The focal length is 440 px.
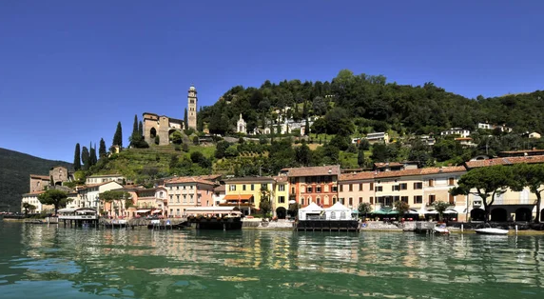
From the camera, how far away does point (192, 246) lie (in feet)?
128

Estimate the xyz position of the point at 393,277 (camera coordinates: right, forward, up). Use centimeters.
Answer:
(609, 2212, -643)

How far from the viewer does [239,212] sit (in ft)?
228

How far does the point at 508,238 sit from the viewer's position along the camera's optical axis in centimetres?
4599

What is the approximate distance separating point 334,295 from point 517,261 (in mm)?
16581

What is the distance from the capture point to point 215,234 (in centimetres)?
5560

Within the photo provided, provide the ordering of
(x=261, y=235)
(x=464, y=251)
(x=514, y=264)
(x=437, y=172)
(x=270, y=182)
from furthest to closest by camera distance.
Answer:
(x=270, y=182), (x=437, y=172), (x=261, y=235), (x=464, y=251), (x=514, y=264)

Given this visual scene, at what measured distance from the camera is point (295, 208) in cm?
7476

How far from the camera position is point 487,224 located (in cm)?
5289

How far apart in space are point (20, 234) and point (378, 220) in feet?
161

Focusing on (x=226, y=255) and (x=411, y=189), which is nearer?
(x=226, y=255)

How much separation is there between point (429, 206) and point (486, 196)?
11.0 m

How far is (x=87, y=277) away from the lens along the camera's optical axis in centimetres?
2253

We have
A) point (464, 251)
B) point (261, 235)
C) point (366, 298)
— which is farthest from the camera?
point (261, 235)

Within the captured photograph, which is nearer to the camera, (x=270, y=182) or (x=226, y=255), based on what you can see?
(x=226, y=255)

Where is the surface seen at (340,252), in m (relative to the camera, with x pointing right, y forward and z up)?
(5.10, 33.03, -7.75)

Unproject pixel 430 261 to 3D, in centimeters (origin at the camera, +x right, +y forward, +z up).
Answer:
(1013, 2815, -716)

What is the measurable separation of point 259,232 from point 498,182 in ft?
98.6

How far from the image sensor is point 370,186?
234ft

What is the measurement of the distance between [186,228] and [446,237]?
3920cm

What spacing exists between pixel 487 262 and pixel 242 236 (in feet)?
95.4

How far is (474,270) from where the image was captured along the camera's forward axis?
79.9 ft

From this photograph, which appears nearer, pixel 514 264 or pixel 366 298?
pixel 366 298
